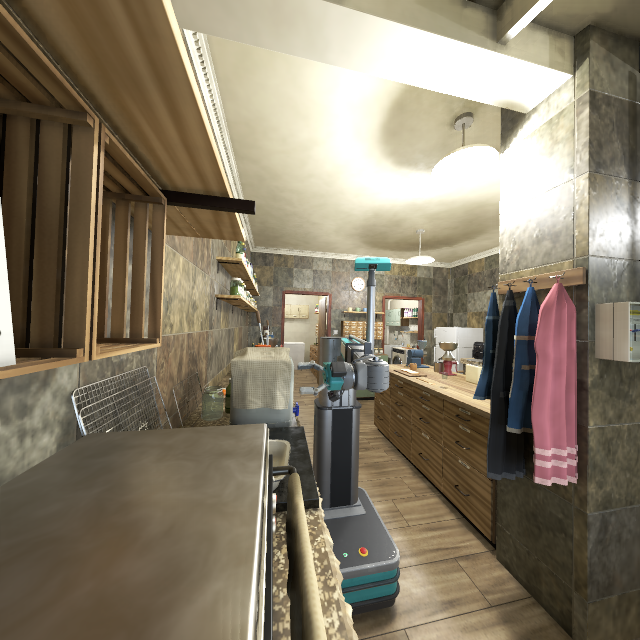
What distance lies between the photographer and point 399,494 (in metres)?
2.023

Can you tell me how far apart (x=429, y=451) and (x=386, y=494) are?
0.527 m

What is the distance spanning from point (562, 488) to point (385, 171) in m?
2.526

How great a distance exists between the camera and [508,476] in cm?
127.7

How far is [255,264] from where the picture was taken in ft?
14.874

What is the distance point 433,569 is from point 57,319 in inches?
83.13

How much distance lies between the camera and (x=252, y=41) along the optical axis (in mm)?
1053

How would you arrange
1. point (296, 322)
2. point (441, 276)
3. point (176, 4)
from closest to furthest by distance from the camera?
1. point (176, 4)
2. point (441, 276)
3. point (296, 322)

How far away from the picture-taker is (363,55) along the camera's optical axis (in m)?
1.096

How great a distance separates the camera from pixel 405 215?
3.080 meters

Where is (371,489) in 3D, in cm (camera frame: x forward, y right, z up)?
(207.6, 45.4, -149.4)

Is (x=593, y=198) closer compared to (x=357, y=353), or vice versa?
(x=357, y=353)

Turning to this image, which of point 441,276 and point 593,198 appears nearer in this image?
point 593,198

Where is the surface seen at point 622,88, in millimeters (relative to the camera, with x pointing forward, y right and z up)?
(1139, 1462, 1119)

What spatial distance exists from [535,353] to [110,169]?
1724mm

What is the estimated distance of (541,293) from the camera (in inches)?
49.95

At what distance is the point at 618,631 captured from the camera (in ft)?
3.564

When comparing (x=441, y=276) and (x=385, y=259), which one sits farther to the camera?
(x=441, y=276)

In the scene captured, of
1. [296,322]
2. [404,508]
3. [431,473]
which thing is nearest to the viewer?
[404,508]

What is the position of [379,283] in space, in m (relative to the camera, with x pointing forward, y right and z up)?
(5.033, 1.271, 0.780)

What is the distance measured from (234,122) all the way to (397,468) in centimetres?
333.3

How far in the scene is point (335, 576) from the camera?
510 mm

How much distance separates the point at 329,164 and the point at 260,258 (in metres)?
2.725
